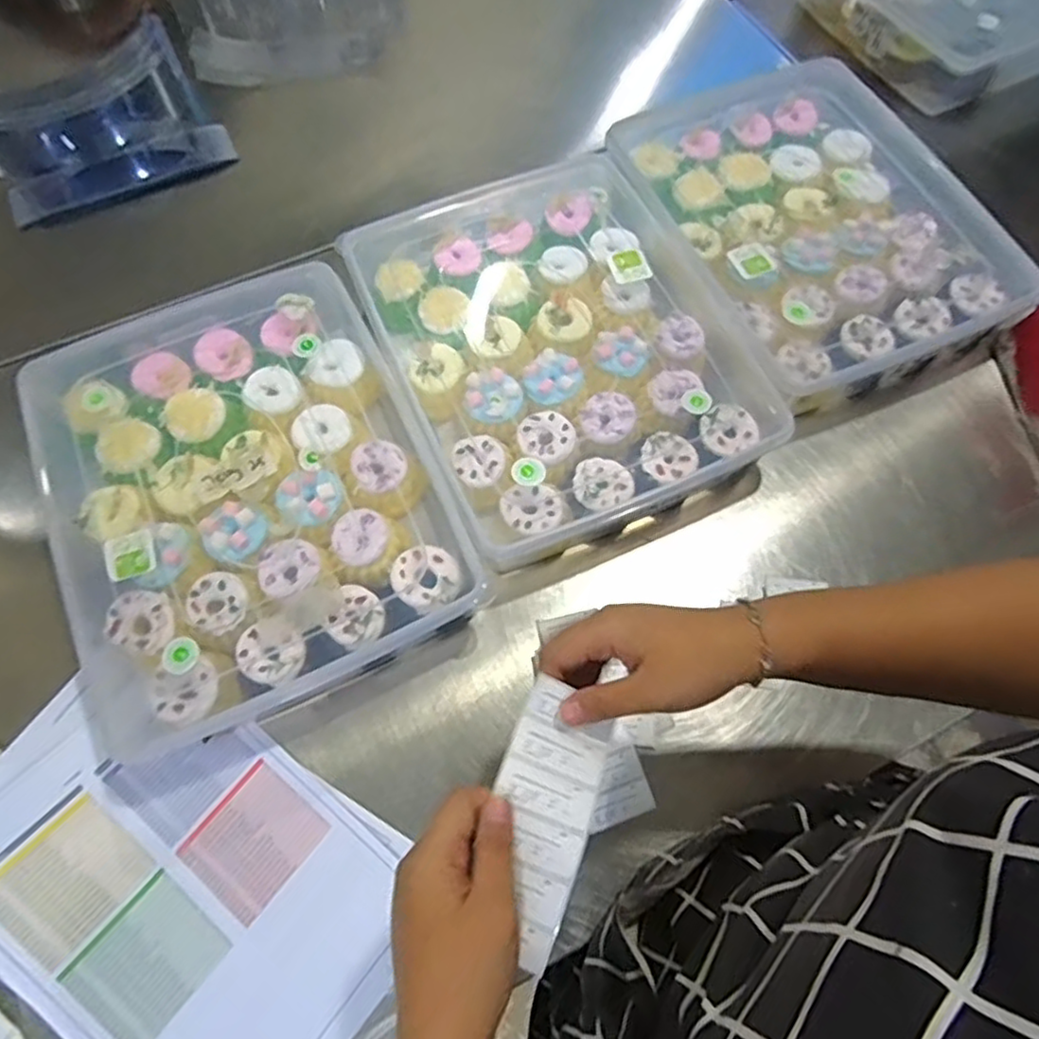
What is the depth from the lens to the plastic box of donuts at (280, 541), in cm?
57.3
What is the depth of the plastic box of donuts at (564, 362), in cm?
63.4
